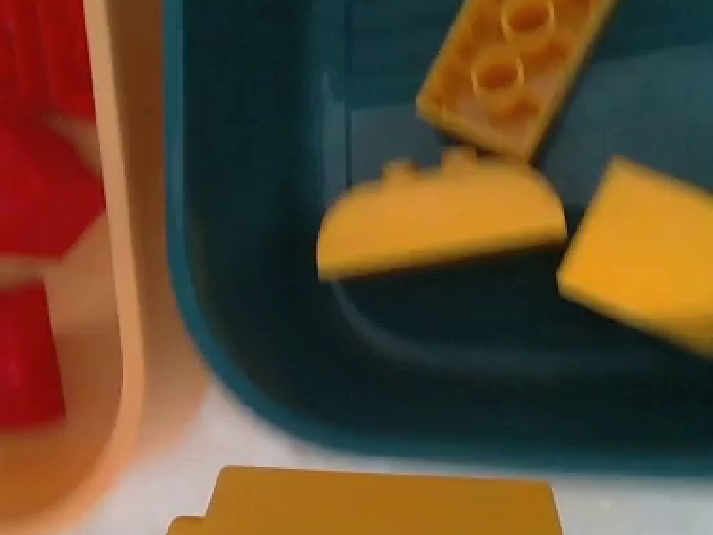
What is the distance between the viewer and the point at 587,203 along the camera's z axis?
0.209 m

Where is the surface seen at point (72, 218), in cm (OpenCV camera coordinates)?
(-9.1, -1.5, 24.1)

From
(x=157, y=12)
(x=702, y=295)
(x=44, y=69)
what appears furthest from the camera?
(x=44, y=69)

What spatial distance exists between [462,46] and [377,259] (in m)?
0.060

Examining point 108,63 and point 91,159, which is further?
point 91,159

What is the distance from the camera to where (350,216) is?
19.5 centimetres

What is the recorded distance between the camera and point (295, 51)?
21.9cm

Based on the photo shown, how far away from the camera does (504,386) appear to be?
21.0cm

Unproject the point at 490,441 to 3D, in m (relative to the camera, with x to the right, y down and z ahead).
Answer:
(0.029, 0.038, 0.161)

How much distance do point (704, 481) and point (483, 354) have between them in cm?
8.1

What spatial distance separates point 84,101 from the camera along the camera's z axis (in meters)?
0.233

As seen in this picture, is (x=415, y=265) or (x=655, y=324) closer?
(x=655, y=324)

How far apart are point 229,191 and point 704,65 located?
13.0 centimetres

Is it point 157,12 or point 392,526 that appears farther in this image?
point 157,12

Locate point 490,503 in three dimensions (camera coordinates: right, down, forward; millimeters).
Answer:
(13, 23, 71)

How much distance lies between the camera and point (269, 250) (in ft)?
0.665

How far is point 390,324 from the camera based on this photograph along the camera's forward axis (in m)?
0.223

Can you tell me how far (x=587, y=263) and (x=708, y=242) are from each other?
0.027m

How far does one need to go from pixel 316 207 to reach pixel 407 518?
161 millimetres

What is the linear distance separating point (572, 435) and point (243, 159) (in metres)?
0.106

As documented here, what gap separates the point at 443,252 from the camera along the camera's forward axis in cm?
19.0

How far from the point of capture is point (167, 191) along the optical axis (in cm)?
17.4

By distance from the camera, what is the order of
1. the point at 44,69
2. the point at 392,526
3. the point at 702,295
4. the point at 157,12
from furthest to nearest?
the point at 44,69, the point at 157,12, the point at 702,295, the point at 392,526
